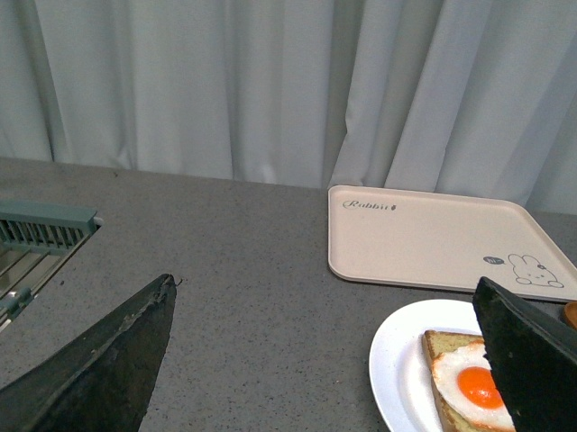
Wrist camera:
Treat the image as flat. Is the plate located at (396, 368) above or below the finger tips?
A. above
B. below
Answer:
B
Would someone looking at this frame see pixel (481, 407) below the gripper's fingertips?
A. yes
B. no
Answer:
A
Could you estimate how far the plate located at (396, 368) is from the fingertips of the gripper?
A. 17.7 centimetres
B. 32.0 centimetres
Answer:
B
